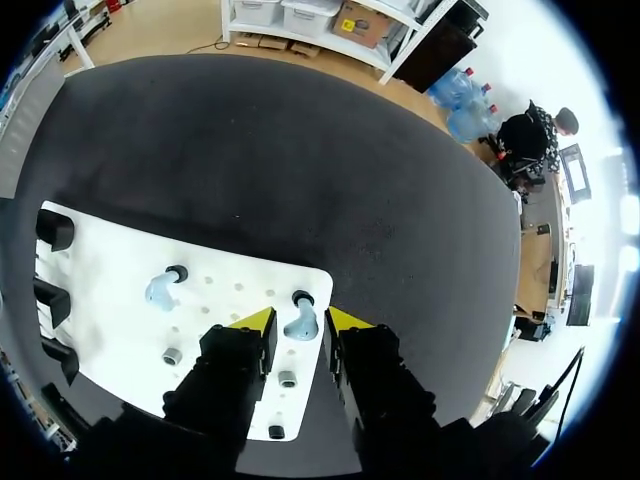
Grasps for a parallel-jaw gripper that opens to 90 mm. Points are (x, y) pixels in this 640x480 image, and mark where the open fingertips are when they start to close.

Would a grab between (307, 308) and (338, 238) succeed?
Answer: No

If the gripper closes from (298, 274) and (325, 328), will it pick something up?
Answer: Yes

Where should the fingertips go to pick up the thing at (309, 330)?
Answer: [[273, 293], [319, 323]]

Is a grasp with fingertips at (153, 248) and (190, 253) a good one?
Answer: No

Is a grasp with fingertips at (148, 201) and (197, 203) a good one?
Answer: No

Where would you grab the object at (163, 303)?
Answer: [[148, 281], [199, 288]]

